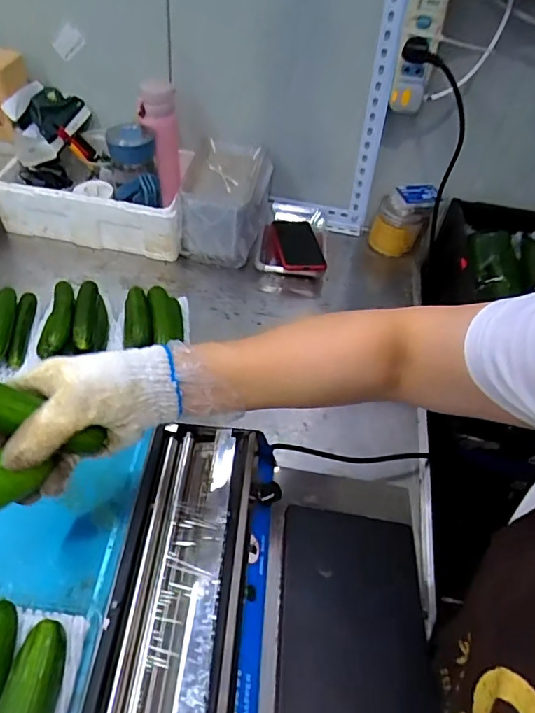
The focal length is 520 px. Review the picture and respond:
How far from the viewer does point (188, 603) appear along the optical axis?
38.6 cm

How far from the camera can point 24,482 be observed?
33.1 centimetres

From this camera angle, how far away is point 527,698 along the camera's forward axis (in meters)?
0.269

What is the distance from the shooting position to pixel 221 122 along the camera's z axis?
1.282 meters

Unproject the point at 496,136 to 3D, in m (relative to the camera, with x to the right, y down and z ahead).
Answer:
(0.369, -0.356, 0.839)

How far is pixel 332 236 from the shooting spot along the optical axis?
40.55 inches

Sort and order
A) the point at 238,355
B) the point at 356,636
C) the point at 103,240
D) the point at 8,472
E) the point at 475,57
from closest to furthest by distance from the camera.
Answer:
1. the point at 8,472
2. the point at 238,355
3. the point at 356,636
4. the point at 475,57
5. the point at 103,240

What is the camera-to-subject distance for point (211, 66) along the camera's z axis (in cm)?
104.6

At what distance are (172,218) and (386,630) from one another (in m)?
0.678

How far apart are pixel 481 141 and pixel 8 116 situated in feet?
2.647

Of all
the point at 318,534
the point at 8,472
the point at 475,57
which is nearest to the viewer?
the point at 8,472

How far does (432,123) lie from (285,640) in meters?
0.794

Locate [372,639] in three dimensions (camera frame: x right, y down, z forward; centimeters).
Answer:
(8.8, 23.9, 44.3)

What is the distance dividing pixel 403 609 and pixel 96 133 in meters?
0.966

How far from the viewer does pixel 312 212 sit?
100.5cm

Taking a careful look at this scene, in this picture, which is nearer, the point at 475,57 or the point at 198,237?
the point at 475,57

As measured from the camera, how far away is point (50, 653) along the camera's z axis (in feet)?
1.049

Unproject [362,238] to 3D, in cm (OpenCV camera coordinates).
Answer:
(18.3, -23.0, 100.4)

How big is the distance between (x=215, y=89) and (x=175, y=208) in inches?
17.35

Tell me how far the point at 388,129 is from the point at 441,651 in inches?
29.36

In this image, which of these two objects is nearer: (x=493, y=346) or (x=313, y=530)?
(x=493, y=346)

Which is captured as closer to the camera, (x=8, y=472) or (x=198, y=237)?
(x=8, y=472)

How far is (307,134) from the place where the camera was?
131.7 centimetres
